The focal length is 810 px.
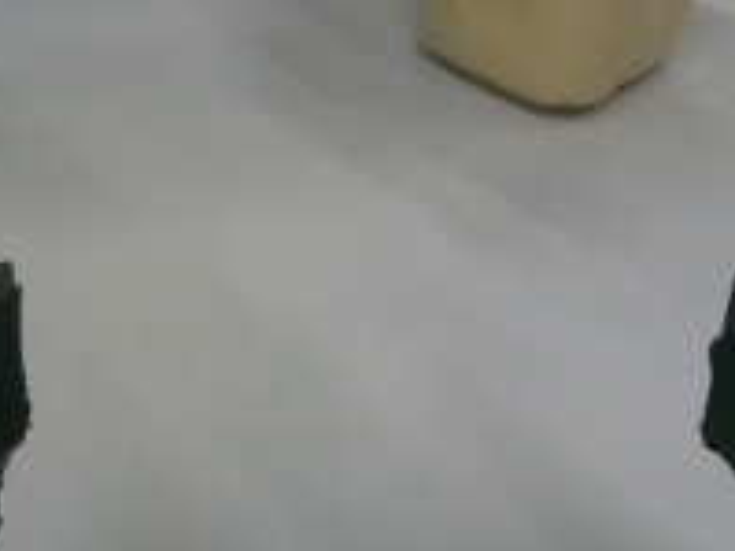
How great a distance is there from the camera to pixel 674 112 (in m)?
0.30

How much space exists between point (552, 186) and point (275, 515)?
0.479ft

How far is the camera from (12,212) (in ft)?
0.80

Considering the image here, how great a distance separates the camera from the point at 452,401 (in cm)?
20.5

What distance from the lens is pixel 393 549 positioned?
175 mm

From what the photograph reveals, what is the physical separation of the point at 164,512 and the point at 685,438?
12.4 cm

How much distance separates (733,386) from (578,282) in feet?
0.49

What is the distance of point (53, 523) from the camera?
17.2cm

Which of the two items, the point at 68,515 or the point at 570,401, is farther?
the point at 570,401

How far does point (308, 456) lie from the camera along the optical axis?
19.0 centimetres

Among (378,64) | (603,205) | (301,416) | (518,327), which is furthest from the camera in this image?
(378,64)

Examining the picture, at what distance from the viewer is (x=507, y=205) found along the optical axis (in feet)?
0.86

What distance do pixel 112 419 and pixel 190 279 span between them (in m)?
0.05

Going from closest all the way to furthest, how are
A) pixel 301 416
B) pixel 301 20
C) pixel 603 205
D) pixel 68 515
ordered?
1. pixel 68 515
2. pixel 301 416
3. pixel 603 205
4. pixel 301 20

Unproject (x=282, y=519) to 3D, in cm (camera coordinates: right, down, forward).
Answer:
(-1.9, 5.4, 17.8)

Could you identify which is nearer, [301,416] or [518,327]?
[301,416]

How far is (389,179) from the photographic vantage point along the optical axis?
0.27 m

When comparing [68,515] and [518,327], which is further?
[518,327]

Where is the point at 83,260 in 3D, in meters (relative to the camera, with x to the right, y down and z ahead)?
(-0.084, -0.004, 0.230)

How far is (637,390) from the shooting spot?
0.695 ft

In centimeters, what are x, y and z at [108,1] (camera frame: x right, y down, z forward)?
(-11.5, -12.1, 34.3)

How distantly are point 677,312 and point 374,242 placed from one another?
0.284 ft

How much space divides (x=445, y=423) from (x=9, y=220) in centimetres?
14.6
